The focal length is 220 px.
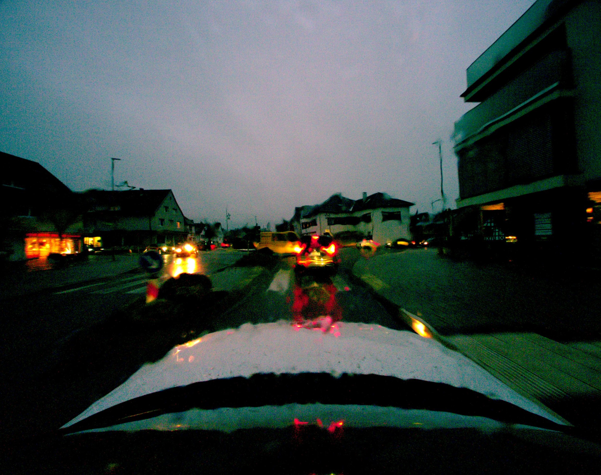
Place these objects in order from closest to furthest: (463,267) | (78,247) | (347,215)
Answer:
1. (463,267)
2. (78,247)
3. (347,215)

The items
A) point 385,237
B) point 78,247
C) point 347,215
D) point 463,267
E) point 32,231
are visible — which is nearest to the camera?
point 463,267

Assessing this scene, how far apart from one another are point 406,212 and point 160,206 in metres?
47.3

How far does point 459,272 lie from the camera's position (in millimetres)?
7790

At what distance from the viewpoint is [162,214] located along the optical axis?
144ft

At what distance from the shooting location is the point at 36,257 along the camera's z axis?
23440mm

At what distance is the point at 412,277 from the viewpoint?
771 cm

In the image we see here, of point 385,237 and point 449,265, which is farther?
point 385,237

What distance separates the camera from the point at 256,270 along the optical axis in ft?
34.2

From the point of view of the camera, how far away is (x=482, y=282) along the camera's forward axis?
20.5 feet

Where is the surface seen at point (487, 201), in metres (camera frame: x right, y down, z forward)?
(9.00, -1.67, 11.08)

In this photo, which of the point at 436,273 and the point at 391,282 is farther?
the point at 436,273

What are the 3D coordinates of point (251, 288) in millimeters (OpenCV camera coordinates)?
(-1604, 1557, 6749)

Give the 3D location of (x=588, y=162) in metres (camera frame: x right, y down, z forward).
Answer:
(9.77, -2.51, 7.74)

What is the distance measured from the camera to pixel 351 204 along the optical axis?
53.1 metres

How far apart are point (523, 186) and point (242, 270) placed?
12.6 metres

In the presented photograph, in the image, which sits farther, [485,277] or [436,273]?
[436,273]

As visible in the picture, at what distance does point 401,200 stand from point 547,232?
35924 millimetres

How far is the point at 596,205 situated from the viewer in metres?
7.73

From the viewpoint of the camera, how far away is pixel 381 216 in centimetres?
4218

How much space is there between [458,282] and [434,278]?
78 centimetres

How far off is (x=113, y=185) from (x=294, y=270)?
1851 centimetres

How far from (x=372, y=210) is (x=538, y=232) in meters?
33.5
